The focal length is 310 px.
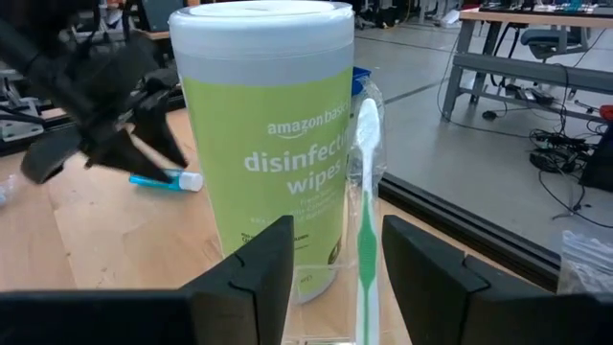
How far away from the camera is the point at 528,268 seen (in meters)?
0.272

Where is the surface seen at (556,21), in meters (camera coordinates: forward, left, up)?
(1.782, -1.440, 0.883)

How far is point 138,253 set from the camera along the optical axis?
1.000 feet

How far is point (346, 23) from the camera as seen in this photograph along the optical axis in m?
0.159

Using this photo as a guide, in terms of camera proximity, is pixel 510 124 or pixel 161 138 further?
pixel 510 124

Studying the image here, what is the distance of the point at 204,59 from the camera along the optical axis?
0.151 m

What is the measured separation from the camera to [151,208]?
1.189 feet

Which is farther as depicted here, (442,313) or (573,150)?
(573,150)

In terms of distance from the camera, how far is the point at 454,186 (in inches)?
72.76

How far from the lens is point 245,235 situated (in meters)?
0.212

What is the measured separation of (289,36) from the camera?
5.63 inches

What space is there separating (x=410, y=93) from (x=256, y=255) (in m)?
3.378

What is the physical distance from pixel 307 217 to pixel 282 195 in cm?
2.7

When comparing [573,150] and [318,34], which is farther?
[573,150]

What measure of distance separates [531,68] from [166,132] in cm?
244.3

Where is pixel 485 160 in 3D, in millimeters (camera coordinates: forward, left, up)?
(2090, -1202, 89)

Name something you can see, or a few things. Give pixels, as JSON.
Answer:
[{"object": "teal toothpaste tube", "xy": [177, 183]}, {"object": "green toothbrush", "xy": [366, 193]}]

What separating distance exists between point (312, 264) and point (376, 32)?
5.874m
